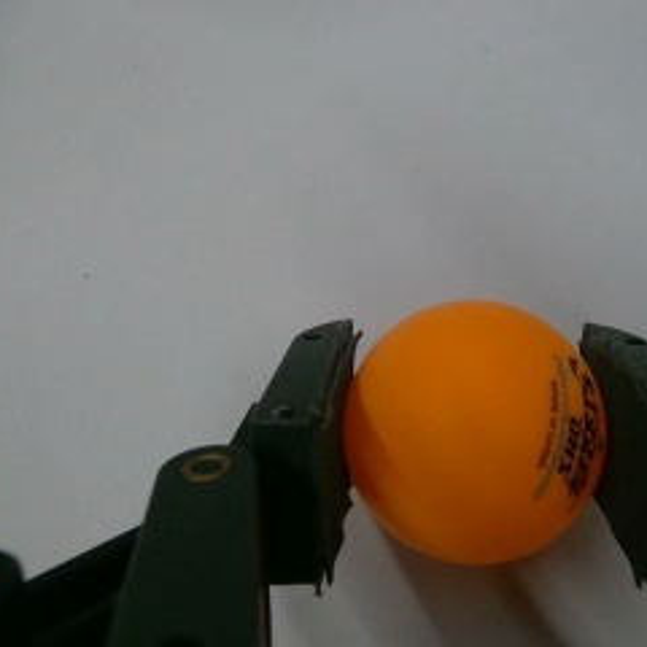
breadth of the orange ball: 1.3 inches
